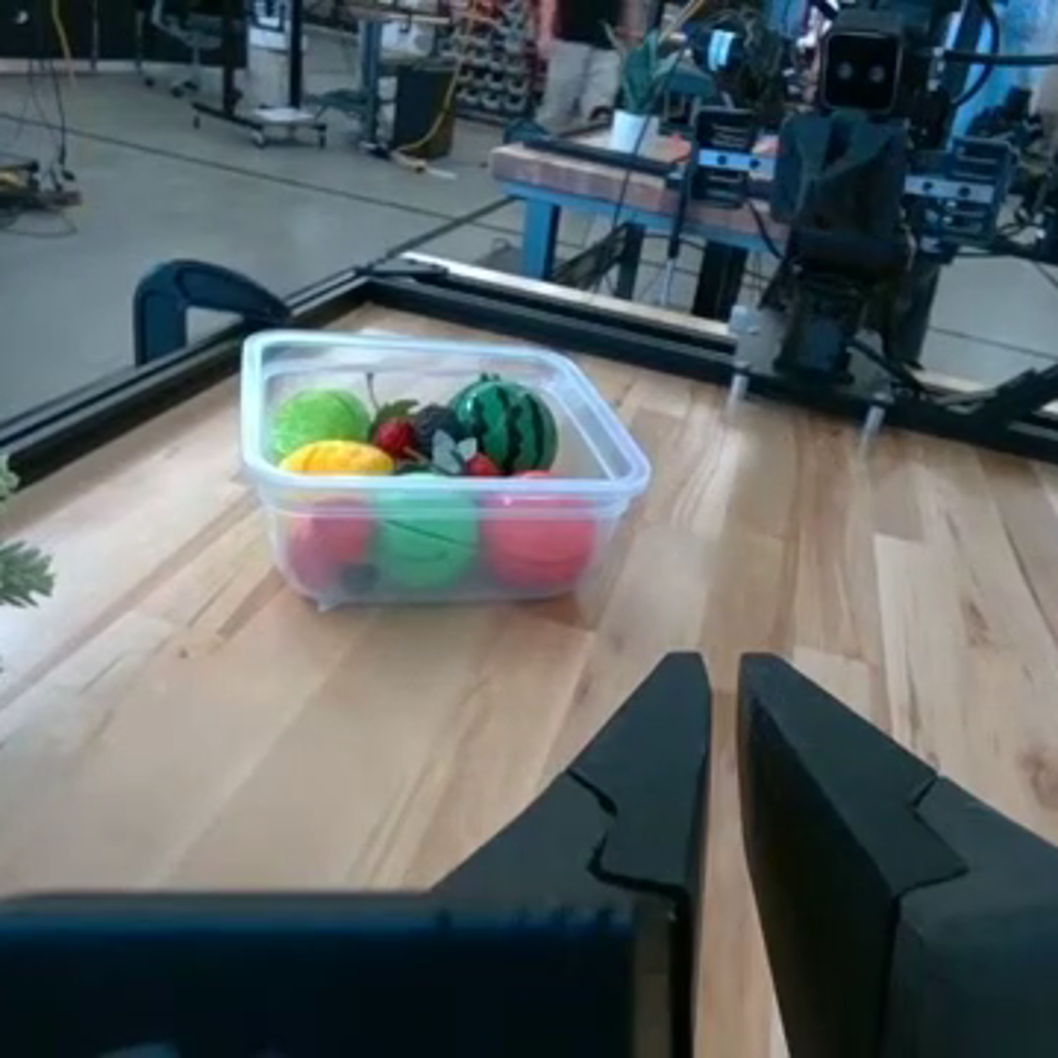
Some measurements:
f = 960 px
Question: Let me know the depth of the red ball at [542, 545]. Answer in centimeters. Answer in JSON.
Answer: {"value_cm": 40.6}

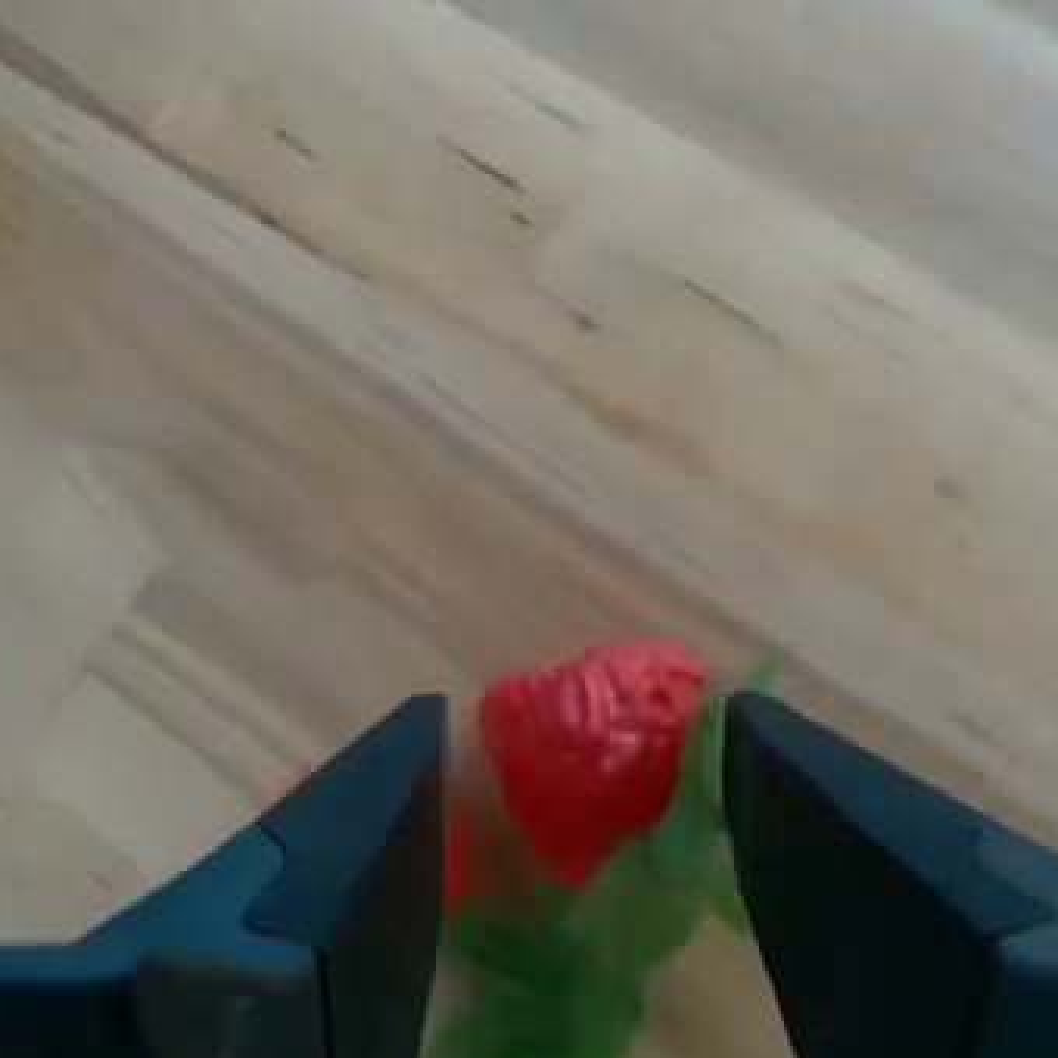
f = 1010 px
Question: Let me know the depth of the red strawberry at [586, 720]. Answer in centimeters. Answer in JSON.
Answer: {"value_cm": 12.4}

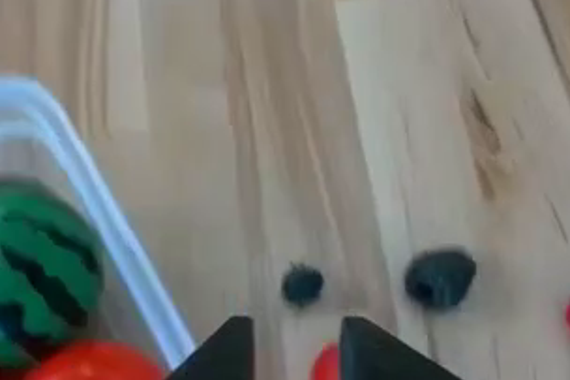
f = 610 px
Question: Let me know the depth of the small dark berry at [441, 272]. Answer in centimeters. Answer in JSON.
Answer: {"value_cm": 21.5}

